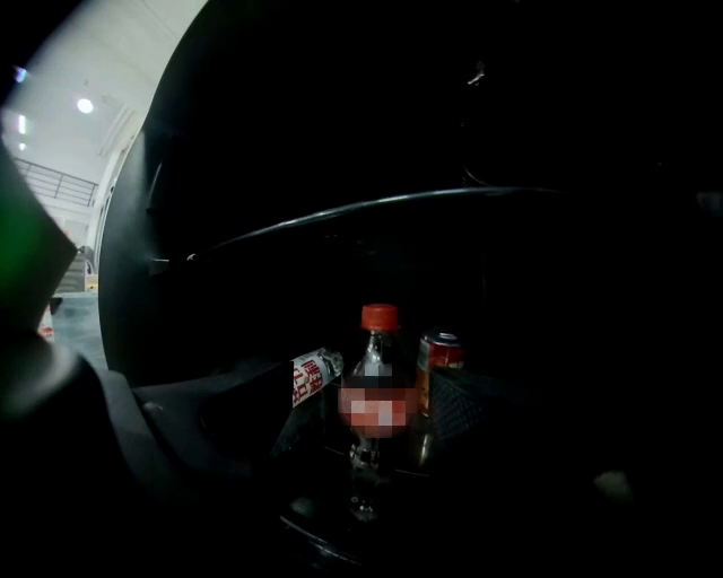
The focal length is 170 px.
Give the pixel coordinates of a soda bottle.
(372, 395)

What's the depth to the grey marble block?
not in frame

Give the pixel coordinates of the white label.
(307, 379)

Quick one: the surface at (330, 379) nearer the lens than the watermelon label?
not in this picture

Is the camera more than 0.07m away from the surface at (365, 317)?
yes

